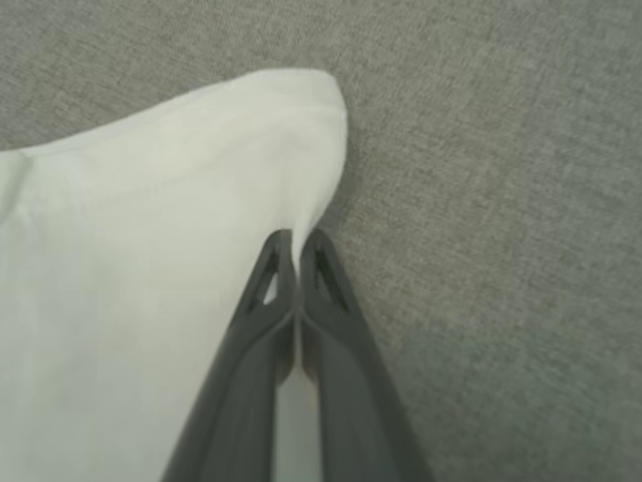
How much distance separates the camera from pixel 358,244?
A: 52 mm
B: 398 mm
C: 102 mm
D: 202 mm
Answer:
C
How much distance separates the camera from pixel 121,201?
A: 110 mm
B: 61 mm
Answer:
A
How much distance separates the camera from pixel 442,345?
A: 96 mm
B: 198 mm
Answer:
A
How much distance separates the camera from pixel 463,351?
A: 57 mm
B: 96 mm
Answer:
B
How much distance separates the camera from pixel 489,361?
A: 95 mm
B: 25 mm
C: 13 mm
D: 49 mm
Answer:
A
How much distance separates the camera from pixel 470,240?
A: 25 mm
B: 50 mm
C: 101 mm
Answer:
C
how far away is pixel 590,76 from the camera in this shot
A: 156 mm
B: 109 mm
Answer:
B
